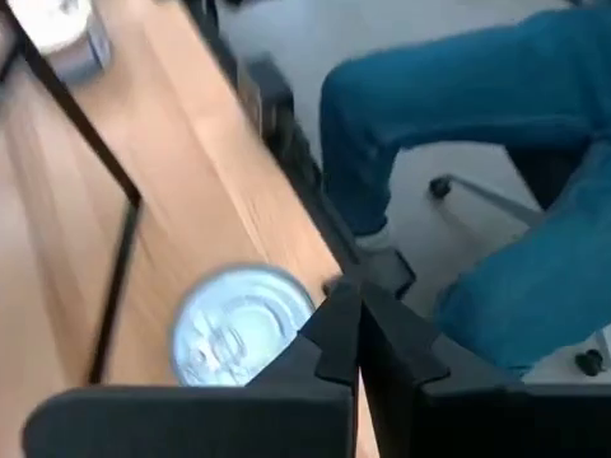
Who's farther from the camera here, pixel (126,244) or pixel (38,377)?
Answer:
It's pixel (126,244).
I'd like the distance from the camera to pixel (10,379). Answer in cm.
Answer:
Pixel (10,379) sits about 25.6 cm away.
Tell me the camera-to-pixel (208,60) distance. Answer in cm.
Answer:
About 39.4 cm from the camera.
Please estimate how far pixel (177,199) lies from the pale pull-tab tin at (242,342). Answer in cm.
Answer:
~12.5 cm
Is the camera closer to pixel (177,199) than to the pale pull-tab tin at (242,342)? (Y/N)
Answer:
N
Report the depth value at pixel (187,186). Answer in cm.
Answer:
Roughly 32.7 cm from the viewpoint.
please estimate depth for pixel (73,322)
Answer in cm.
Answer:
About 27.3 cm from the camera.
